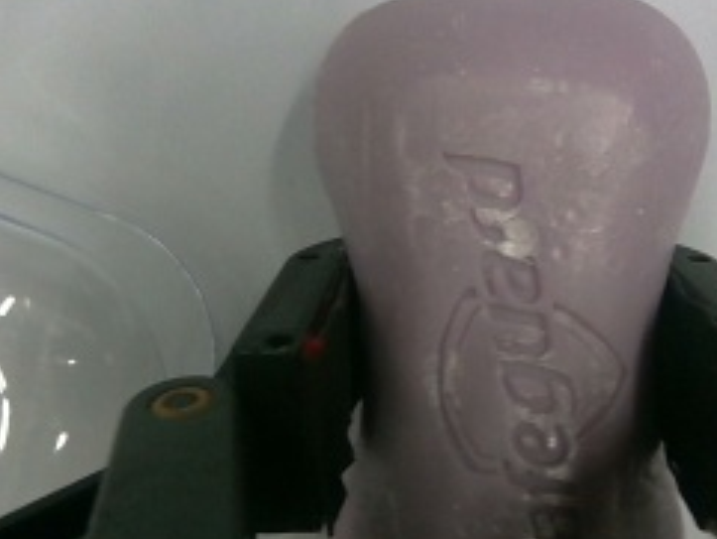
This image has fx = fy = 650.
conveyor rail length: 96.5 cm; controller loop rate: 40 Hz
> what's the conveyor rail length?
96.5 cm
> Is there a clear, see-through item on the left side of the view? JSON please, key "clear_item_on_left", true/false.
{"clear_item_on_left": true}
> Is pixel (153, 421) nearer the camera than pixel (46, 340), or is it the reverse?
pixel (153, 421)
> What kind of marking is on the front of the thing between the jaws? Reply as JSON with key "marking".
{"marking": "engraved lettering with a curved outline around part of it"}
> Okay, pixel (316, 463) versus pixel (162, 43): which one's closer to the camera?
pixel (316, 463)
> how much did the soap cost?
Can't tell the soap's price from a photo.
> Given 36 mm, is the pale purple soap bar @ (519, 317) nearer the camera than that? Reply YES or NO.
NO.
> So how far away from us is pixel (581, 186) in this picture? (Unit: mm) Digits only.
69
